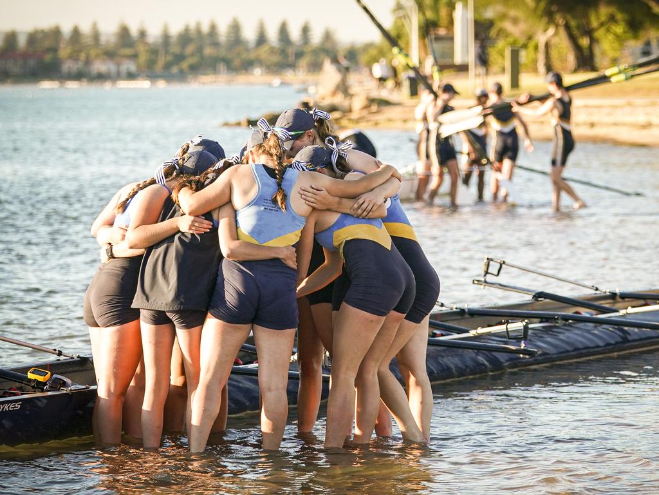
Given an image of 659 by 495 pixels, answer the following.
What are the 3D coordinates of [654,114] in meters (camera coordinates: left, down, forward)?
(-10.13, -4.15, 61.75)

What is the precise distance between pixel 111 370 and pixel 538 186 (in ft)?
103

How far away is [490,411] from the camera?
13.4 m

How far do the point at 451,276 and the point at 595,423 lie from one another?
10611 millimetres

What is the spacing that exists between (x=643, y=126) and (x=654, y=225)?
31688mm

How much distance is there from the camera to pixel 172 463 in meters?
10.9

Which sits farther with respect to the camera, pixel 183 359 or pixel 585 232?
pixel 585 232

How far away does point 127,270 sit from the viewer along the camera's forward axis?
10633 millimetres

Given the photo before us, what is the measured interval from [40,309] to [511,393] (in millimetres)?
7364

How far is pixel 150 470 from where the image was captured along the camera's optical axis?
10.8 m

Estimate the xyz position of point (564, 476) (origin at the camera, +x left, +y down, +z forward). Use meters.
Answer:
(-1.28, 1.24, 10.73)

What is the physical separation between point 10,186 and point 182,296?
1574 inches

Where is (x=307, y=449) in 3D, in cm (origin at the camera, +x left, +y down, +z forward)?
(13, 118, 1154)

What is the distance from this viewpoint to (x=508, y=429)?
12.6m

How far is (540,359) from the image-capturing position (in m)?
15.6

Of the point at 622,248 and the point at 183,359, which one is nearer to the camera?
the point at 183,359

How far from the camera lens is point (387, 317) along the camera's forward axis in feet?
34.9

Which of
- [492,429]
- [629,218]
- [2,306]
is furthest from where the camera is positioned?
[629,218]

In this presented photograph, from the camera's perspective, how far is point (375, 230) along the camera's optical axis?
10.4m

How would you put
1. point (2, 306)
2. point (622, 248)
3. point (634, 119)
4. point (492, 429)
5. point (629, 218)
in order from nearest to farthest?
point (492, 429) < point (2, 306) < point (622, 248) < point (629, 218) < point (634, 119)

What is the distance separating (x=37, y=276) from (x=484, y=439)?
1254 centimetres

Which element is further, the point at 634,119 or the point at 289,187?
the point at 634,119

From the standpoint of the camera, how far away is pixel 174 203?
34.1 feet
